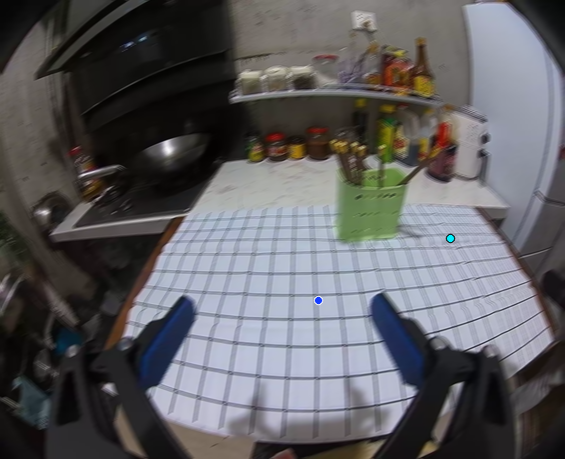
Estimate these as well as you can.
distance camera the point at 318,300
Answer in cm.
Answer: 34.3 centimetres
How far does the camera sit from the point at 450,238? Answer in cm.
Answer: 41.0 centimetres
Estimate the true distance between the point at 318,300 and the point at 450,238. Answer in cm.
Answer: 36.8 centimetres
